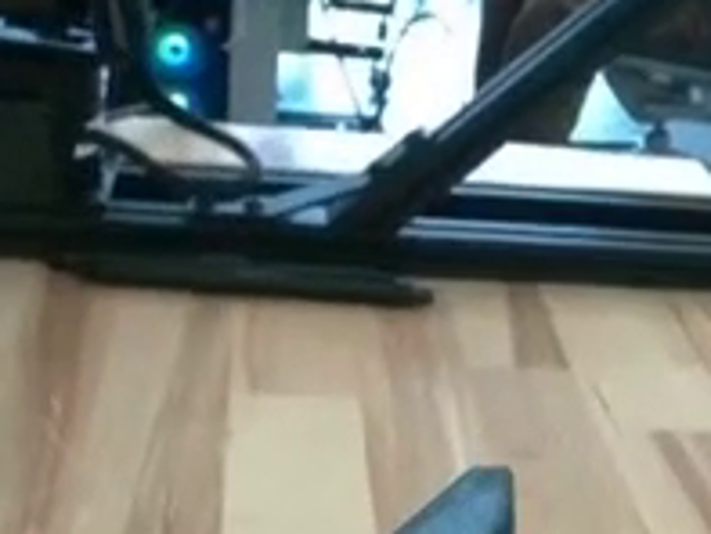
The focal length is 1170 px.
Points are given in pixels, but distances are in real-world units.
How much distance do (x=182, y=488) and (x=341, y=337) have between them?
116 mm

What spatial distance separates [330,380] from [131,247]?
120 mm

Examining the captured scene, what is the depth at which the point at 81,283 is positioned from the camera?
0.500 m

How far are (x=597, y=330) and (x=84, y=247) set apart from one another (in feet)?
0.713

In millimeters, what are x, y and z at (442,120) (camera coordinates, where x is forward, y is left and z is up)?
(522, -40, 64)

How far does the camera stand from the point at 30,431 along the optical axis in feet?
1.316

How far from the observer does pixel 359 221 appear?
0.522 meters

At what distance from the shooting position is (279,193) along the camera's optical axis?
0.551 m

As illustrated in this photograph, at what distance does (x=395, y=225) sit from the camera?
0.526 meters

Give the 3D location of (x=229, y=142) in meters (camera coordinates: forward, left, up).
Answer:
(0.580, 0.057, 0.059)

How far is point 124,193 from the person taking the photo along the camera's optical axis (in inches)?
21.40

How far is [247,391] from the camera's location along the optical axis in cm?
43.3

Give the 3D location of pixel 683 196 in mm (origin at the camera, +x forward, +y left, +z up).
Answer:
(576, -167, 36)

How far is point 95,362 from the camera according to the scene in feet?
1.457

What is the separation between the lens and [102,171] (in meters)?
0.530

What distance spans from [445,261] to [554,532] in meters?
0.183
